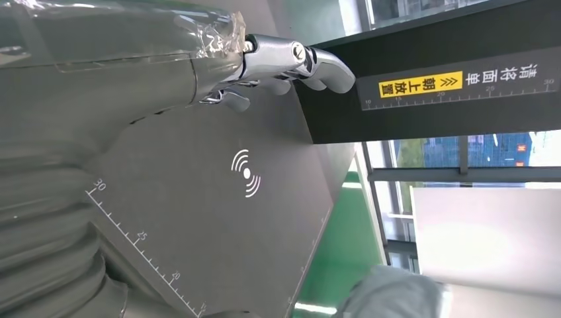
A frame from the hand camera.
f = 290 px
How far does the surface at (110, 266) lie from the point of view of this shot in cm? 20.2
